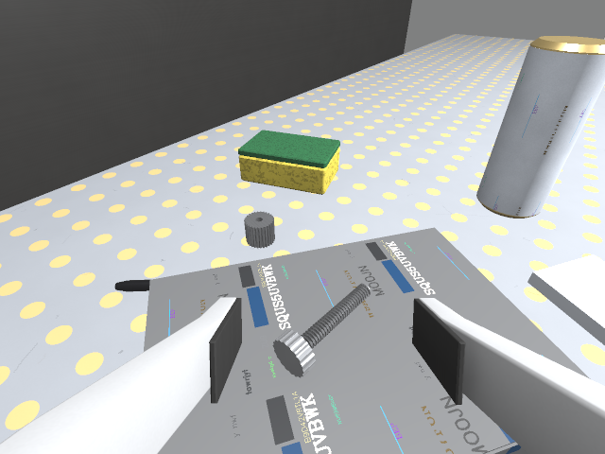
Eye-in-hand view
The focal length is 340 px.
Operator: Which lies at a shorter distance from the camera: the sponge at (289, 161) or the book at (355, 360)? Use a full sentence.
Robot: Of the two, the sponge at (289, 161) and the book at (355, 360), the one nearest the camera is the book.
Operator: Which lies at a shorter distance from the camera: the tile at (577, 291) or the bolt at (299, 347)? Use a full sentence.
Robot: Of the two, the tile at (577, 291) and the bolt at (299, 347), the one nearest the camera is the bolt.
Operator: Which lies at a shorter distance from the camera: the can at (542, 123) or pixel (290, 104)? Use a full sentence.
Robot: Of the two, the can at (542, 123) and pixel (290, 104), the one nearest the camera is the can at (542, 123).
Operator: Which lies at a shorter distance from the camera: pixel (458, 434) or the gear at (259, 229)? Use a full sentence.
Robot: Of the two, pixel (458, 434) and the gear at (259, 229), the one nearest the camera is pixel (458, 434).
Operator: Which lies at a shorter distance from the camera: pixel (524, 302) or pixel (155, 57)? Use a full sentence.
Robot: Of the two, pixel (524, 302) and pixel (155, 57), the one nearest the camera is pixel (524, 302).
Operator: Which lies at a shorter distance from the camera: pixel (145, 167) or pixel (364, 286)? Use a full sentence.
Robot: Of the two, pixel (145, 167) and pixel (364, 286), the one nearest the camera is pixel (364, 286).
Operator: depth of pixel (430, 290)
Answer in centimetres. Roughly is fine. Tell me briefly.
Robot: The camera sees pixel (430, 290) at a depth of 19 centimeters.
